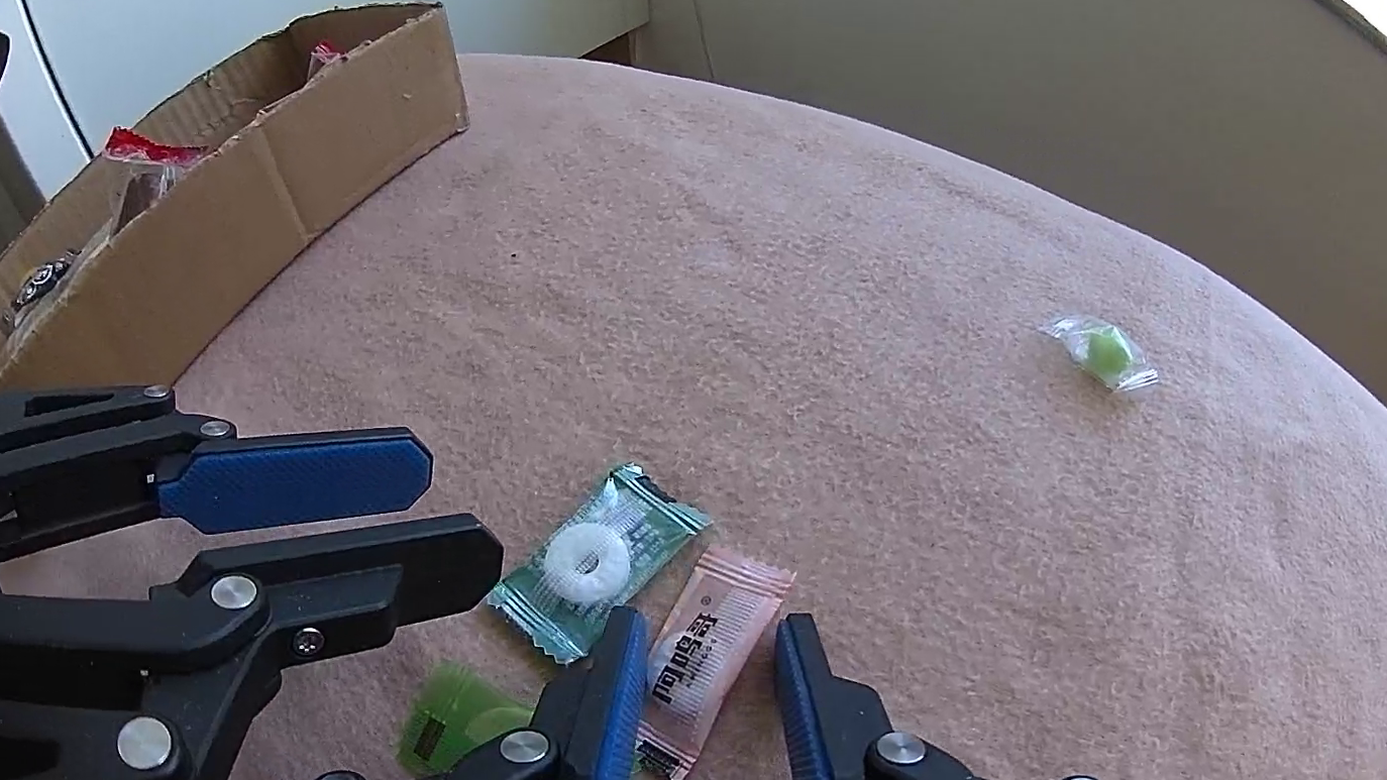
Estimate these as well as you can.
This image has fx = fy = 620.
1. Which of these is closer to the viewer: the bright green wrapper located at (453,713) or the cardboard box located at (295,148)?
the bright green wrapper
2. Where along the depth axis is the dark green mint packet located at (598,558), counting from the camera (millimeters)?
approximately 130 millimeters
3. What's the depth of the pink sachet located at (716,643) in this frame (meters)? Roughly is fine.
approximately 0.12 meters
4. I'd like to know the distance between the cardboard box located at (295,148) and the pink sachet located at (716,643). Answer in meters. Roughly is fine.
approximately 0.22 meters
